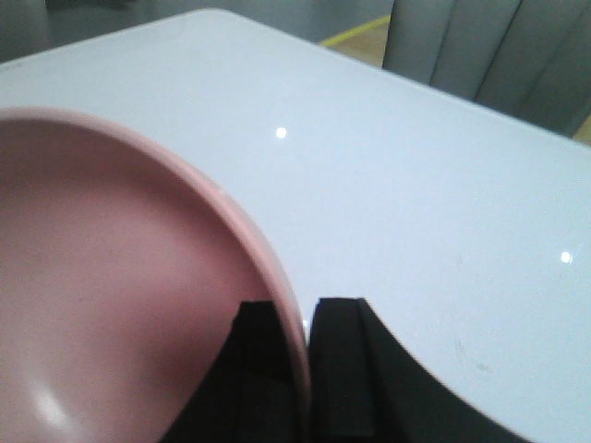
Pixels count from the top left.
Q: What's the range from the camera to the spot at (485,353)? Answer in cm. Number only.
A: 33.6
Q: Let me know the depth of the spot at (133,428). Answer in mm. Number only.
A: 142
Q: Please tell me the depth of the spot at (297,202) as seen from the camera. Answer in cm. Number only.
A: 44.6
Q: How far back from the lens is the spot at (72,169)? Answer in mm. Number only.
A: 128
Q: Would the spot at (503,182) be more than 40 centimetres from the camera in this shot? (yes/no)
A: Yes.
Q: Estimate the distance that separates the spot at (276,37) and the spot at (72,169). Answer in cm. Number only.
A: 67.5
